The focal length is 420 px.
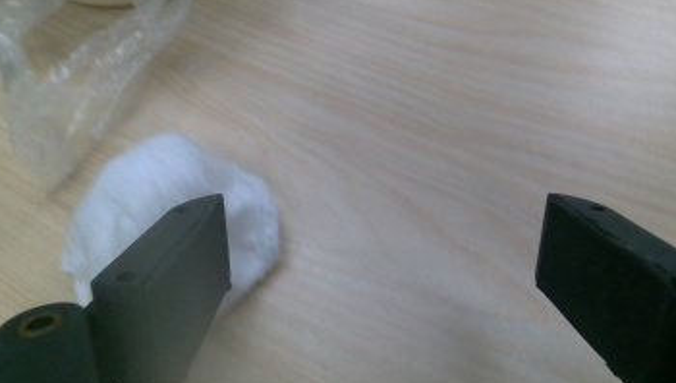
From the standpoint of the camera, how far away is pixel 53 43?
216 millimetres

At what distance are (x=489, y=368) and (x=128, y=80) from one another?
7.11 inches

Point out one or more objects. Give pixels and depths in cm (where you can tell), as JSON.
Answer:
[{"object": "white crumpled paper wad", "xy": [157, 204], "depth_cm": 11.9}, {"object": "clear plastic bag", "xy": [56, 76]}]

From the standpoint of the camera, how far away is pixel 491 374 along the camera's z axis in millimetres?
128

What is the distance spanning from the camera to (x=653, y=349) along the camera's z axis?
0.07 metres

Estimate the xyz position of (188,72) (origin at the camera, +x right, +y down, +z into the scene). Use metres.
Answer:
(-0.071, -0.057, 0.200)

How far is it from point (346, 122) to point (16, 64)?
13.5 centimetres

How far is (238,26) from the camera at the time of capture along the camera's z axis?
0.21m

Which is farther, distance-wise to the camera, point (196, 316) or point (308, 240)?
point (308, 240)

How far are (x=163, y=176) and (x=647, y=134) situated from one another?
0.607 ft

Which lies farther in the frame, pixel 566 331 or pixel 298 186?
pixel 298 186

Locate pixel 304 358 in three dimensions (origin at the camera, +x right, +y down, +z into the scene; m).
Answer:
(-0.011, 0.053, 0.134)

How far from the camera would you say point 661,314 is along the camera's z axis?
2.55 inches

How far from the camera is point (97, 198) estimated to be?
0.400 ft

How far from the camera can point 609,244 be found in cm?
7.6

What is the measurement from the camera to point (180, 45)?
0.21 metres

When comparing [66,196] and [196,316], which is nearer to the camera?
[196,316]

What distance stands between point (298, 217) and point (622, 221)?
0.10 meters
